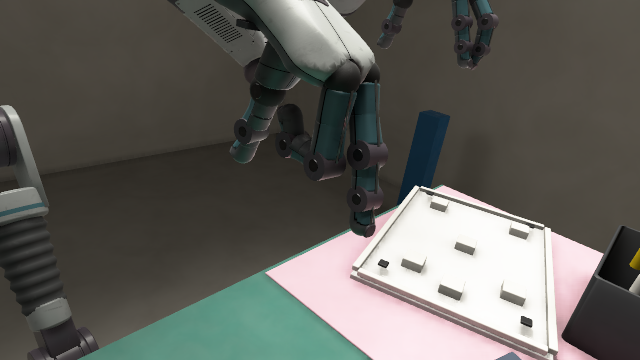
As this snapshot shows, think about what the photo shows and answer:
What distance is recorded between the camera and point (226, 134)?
124.57 inches

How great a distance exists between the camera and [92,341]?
724mm

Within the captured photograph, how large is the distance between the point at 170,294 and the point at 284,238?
0.645 m

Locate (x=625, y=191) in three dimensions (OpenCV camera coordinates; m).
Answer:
(1.495, 0.056, 1.950)

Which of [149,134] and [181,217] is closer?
[181,217]

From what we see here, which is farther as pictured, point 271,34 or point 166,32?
point 166,32

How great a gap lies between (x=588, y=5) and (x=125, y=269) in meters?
2.426

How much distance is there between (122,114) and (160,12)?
0.673 m

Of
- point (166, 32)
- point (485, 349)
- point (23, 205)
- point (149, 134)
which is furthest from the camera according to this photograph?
point (149, 134)

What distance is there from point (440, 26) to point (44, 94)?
2.281 metres

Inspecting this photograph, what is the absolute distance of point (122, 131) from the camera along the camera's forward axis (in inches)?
100.48

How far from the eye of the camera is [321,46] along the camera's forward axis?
0.246 m

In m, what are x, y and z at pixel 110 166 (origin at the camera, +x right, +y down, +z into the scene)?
(-1.326, -0.085, 2.523)

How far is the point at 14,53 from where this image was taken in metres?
2.005

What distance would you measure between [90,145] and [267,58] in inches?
99.74

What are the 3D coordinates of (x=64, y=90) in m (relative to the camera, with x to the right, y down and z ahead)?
(-1.429, -0.500, 2.228)

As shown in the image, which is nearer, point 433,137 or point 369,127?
point 369,127

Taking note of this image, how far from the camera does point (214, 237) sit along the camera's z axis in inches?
77.99

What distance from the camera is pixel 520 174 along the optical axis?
2267 millimetres

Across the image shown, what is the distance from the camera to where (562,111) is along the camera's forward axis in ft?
6.754

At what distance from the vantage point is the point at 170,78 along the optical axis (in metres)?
2.650

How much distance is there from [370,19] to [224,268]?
1.920 m

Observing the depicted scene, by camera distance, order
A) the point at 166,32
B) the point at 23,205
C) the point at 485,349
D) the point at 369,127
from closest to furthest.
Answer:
the point at 369,127, the point at 485,349, the point at 23,205, the point at 166,32
